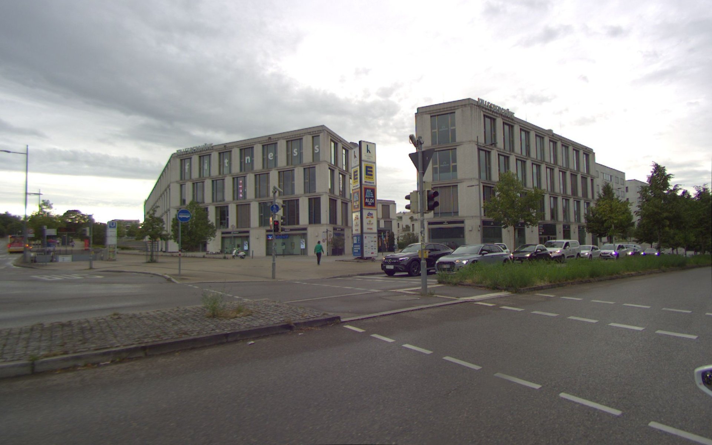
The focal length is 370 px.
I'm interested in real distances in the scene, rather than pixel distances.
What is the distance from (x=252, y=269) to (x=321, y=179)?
29.2 metres

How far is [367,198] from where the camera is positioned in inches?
1206

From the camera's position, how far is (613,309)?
7419 mm

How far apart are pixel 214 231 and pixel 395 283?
37.3 m

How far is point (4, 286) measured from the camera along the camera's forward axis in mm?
11436

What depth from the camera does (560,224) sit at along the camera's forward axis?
53.3 meters

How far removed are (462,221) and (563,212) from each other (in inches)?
1007

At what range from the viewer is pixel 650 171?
87.8ft

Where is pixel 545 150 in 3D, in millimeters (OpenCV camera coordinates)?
(26299, -10201, 51452)

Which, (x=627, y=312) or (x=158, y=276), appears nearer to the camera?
(x=627, y=312)

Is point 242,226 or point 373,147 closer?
point 373,147

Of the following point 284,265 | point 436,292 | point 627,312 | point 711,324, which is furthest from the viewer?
point 284,265

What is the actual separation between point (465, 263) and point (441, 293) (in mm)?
5145

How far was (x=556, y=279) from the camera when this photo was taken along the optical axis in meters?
12.3

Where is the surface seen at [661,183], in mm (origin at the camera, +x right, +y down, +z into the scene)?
(21540, -2872, 25986)

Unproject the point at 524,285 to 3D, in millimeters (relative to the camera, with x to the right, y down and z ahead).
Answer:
(4915, 1726, 10833)

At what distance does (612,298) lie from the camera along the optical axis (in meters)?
8.85

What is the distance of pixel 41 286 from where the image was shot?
11503 mm

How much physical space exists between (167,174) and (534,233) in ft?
190

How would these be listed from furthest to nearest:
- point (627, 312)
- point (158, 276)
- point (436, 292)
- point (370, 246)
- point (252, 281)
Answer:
1. point (370, 246)
2. point (158, 276)
3. point (252, 281)
4. point (436, 292)
5. point (627, 312)

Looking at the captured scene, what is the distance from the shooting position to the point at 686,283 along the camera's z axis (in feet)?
40.4

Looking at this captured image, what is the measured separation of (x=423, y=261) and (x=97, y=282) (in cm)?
1138

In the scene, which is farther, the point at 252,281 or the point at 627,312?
the point at 252,281
